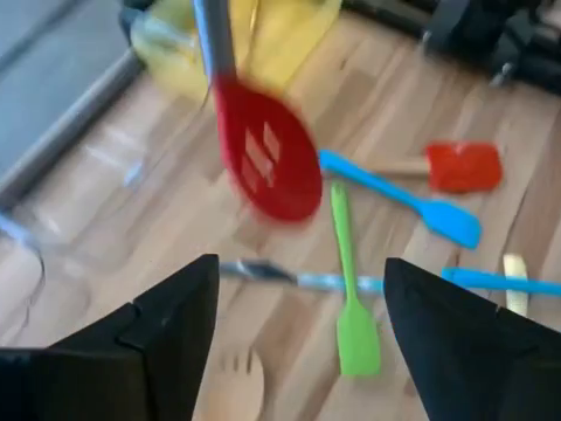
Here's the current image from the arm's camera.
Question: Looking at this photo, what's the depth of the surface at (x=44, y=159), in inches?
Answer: Close to 17.6 inches.

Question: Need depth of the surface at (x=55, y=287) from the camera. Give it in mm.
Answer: About 398 millimetres.

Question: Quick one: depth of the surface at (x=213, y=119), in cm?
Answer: It's about 48.1 centimetres away.

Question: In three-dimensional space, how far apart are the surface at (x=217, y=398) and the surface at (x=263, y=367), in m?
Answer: ~0.051 metres

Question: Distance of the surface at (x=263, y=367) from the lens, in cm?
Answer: That's 36.8 centimetres.

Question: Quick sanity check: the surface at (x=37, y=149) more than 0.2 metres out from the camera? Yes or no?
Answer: yes

